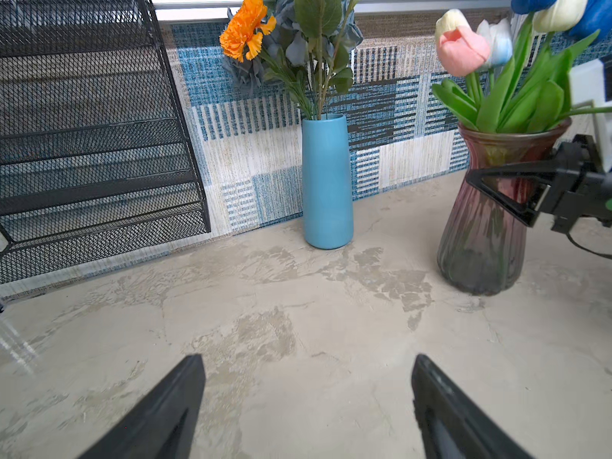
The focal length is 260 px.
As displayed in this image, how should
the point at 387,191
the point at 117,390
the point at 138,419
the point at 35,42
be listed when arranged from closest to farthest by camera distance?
the point at 138,419 < the point at 117,390 < the point at 35,42 < the point at 387,191

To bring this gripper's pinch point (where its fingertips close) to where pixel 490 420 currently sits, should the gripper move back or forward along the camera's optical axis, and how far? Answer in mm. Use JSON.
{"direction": "back", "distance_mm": 31}

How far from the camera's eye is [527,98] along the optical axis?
0.854 feet

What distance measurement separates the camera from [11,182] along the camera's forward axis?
1.343 feet

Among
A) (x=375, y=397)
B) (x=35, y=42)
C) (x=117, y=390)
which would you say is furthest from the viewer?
(x=35, y=42)

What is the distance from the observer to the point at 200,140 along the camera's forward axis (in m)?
0.503

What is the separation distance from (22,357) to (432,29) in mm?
937

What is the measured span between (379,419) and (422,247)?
0.294m

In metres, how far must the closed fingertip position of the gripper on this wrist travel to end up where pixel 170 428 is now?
0.043

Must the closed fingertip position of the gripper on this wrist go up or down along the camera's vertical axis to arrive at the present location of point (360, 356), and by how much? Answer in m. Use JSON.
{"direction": "down", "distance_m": 0.093}

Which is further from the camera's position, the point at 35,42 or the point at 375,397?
the point at 35,42

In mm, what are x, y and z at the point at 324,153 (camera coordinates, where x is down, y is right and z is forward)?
(-113, 29, 403)

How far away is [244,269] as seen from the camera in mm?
467

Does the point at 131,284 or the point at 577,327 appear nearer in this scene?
the point at 577,327

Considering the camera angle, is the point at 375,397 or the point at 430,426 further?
the point at 375,397

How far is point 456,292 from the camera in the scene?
0.378 metres

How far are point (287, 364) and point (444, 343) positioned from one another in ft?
0.626

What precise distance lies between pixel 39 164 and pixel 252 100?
14.58 inches

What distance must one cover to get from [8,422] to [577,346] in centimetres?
64.0

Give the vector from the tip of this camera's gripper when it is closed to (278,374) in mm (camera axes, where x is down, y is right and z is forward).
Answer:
(108, -31, 206)

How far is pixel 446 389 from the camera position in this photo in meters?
0.074

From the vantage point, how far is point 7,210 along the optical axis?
1.365ft

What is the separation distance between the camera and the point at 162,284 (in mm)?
455

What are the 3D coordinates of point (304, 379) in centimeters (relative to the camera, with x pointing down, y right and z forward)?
(15.8, -0.2, 29.5)

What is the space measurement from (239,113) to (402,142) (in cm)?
42.8

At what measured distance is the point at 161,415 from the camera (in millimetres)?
71

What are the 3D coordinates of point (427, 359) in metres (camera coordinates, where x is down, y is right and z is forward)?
(0.041, 0.041, 0.088)
